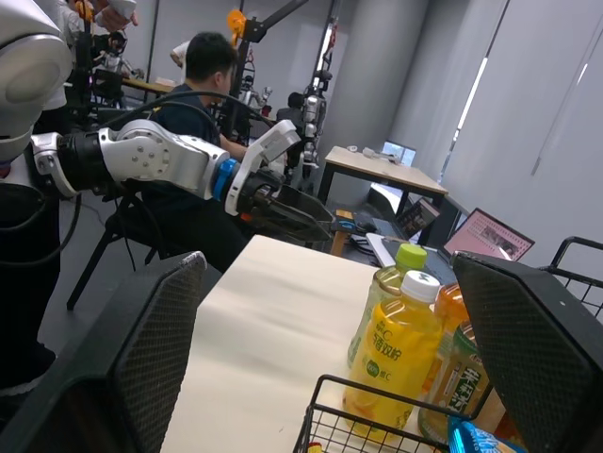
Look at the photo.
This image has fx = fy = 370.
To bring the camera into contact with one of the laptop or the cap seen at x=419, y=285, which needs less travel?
the cap
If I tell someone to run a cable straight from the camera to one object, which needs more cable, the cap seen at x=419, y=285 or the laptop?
the laptop
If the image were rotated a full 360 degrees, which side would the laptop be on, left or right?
right
